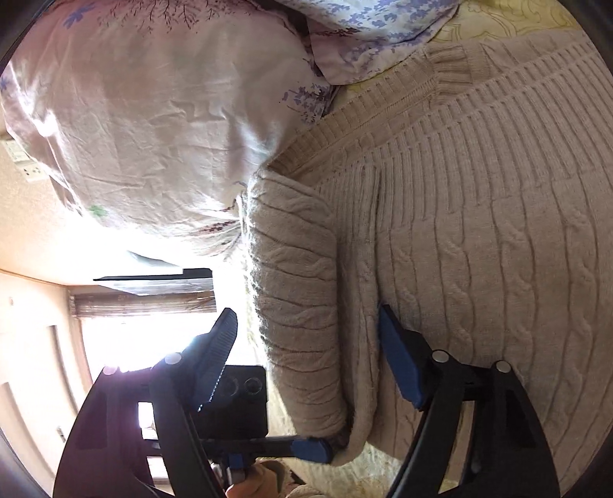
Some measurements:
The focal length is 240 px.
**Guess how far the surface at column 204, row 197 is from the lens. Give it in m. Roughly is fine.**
0.21 m

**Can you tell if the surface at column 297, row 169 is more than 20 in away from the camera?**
no

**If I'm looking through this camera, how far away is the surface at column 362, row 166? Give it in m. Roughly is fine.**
0.15 m

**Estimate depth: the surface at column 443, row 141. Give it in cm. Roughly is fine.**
10 cm

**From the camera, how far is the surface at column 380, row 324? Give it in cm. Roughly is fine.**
11 cm

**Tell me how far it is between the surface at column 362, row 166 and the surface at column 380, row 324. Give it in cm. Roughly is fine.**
10 cm

